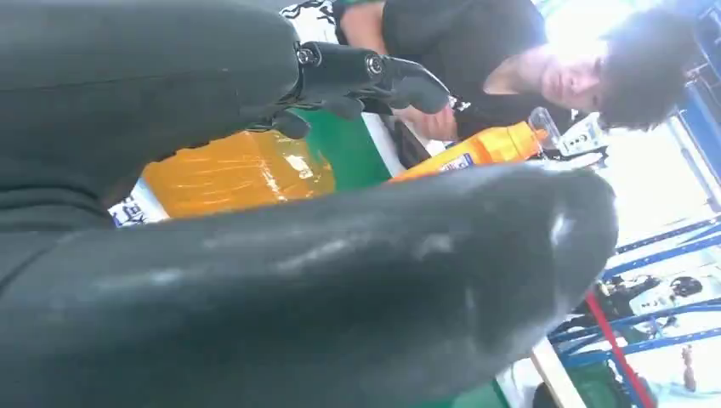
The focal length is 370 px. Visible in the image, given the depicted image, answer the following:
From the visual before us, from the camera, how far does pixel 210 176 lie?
363 mm

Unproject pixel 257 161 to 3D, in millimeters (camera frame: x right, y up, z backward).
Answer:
(-128, 53, -433)

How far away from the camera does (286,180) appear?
46.5 centimetres

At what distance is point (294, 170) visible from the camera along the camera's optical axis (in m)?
0.491

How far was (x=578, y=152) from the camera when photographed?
2900 mm

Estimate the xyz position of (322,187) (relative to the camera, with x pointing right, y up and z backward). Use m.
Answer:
(-0.062, 0.028, -0.534)

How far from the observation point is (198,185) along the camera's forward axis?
347 millimetres

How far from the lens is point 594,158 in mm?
2962

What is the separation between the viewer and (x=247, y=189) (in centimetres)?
40.2

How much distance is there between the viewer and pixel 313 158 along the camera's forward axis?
547mm

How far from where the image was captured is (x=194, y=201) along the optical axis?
0.338 m
